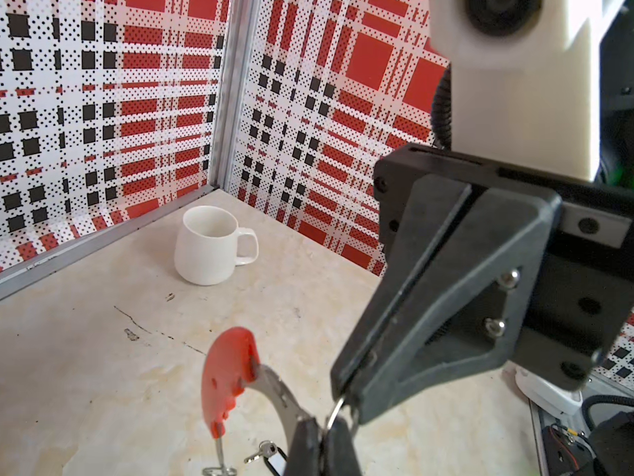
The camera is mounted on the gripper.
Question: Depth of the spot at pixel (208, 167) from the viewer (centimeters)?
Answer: 78.8 cm

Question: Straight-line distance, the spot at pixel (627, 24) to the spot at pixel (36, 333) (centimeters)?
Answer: 55.4 cm

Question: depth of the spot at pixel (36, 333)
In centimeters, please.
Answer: 39.9 cm

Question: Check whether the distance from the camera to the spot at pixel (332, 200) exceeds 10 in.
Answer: yep

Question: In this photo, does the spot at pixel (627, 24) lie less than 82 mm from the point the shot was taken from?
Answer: nope

